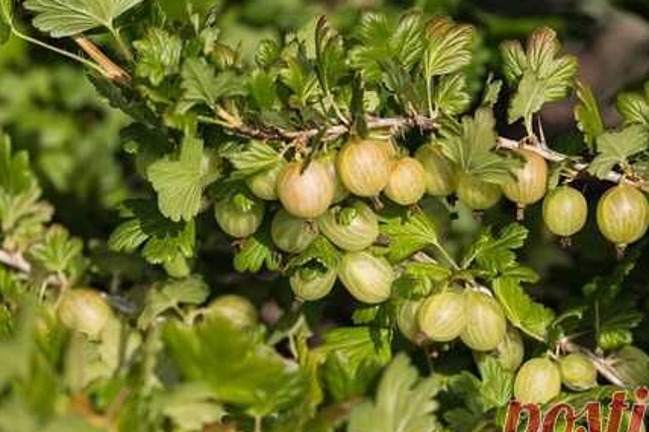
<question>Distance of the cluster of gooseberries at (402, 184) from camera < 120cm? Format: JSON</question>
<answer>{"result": true}</answer>
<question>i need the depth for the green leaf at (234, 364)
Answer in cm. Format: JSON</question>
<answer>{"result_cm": 46.3}</answer>
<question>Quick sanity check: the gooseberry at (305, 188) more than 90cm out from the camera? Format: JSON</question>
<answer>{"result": false}</answer>
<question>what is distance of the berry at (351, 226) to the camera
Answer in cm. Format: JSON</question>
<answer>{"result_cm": 53.2}</answer>
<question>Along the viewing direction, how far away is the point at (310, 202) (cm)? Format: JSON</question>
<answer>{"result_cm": 50.9}</answer>
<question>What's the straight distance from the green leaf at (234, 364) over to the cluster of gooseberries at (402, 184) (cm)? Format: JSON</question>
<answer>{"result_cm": 9.3}</answer>
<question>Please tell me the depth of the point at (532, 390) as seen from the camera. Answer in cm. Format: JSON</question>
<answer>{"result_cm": 54.1}</answer>
